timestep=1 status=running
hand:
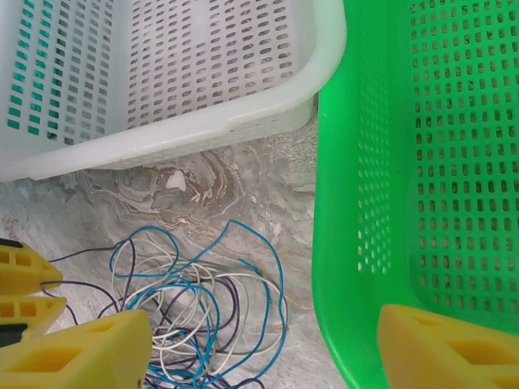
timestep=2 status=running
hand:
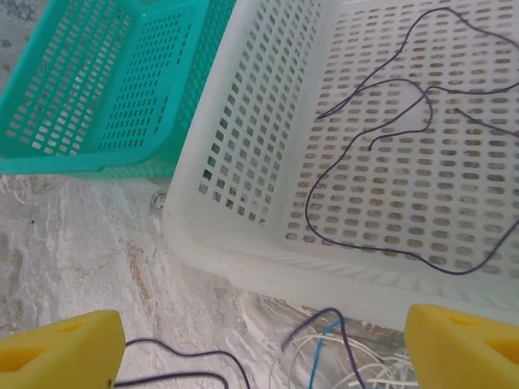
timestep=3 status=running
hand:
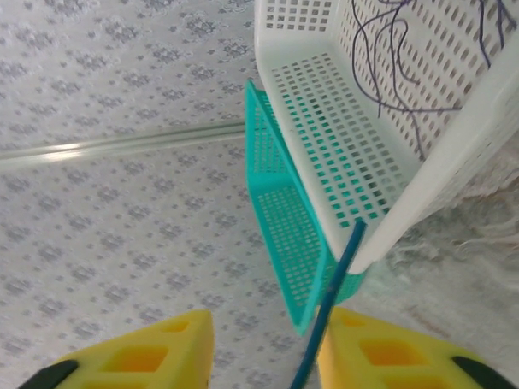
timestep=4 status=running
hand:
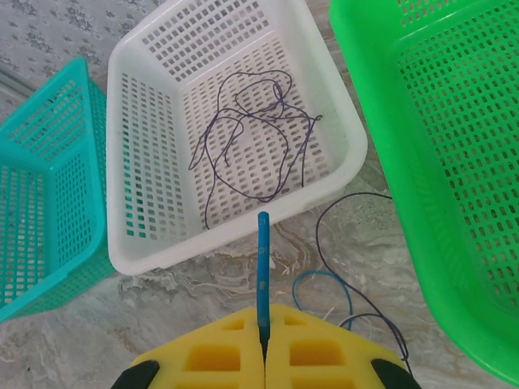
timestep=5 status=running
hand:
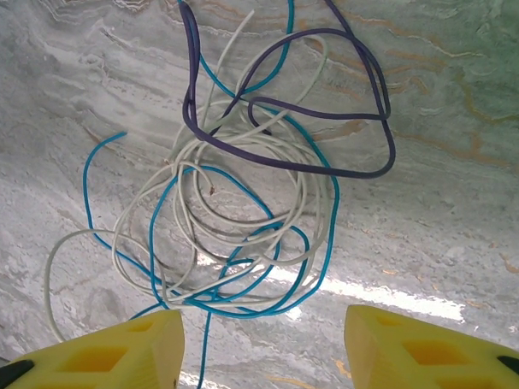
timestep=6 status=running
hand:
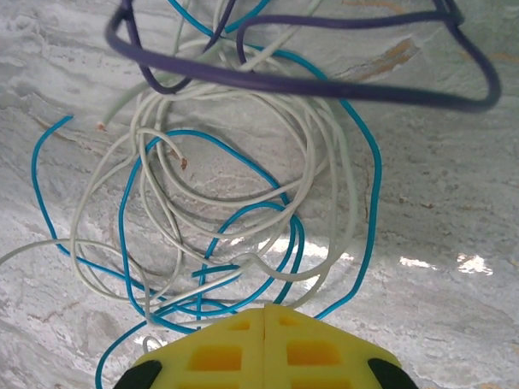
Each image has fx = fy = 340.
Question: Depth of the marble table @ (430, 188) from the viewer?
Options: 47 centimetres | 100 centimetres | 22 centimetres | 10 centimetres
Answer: 10 centimetres

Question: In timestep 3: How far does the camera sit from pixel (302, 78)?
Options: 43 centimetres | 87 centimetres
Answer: 43 centimetres

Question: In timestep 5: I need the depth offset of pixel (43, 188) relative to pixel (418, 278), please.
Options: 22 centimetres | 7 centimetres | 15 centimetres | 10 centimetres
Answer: 7 centimetres

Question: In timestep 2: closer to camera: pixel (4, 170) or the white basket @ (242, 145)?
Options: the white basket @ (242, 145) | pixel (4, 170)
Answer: the white basket @ (242, 145)

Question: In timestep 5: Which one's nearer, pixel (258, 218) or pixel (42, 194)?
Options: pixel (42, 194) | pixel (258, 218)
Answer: pixel (258, 218)

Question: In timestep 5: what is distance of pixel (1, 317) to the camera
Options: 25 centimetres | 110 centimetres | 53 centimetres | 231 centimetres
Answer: 25 centimetres

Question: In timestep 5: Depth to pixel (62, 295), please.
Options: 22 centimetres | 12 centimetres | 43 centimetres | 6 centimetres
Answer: 22 centimetres

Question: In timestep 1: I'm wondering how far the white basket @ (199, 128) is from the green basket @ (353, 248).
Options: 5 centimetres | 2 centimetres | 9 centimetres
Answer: 9 centimetres

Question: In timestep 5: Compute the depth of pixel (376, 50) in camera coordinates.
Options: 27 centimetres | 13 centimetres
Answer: 13 centimetres

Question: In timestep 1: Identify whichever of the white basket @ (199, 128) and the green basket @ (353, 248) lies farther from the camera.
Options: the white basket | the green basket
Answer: the white basket

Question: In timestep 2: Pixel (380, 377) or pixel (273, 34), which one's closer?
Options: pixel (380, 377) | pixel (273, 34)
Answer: pixel (380, 377)

